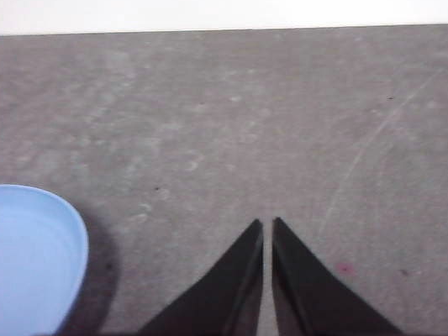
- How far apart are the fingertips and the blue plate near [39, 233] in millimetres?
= 224
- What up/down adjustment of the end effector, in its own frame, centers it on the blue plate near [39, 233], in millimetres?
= down 89
